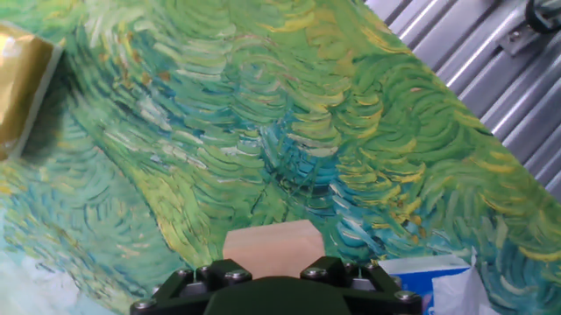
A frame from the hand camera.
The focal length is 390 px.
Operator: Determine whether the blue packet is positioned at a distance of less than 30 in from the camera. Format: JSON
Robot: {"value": true}
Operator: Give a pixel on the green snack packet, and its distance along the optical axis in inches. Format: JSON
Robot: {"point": null, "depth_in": null}
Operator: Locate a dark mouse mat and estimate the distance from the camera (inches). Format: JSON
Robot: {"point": null, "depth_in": null}
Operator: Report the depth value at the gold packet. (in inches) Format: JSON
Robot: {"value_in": 15.6}
